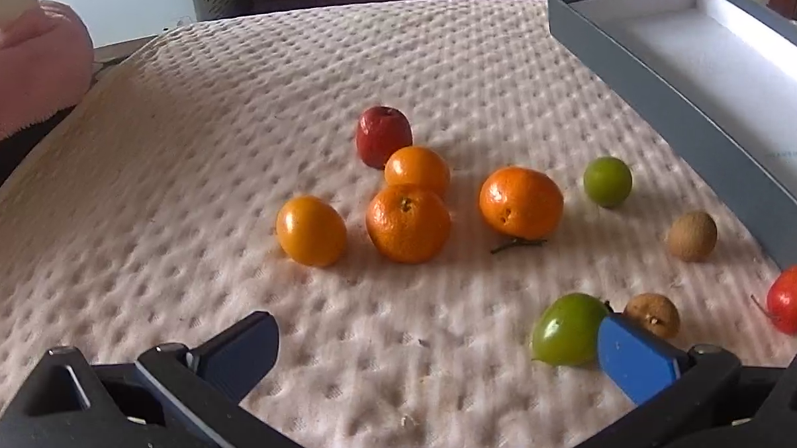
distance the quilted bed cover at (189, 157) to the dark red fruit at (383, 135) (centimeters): 15
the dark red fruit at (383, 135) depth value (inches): 11
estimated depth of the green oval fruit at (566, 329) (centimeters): 17
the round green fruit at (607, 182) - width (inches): 1
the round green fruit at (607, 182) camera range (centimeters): 24
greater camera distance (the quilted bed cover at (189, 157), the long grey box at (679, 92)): quilted bed cover
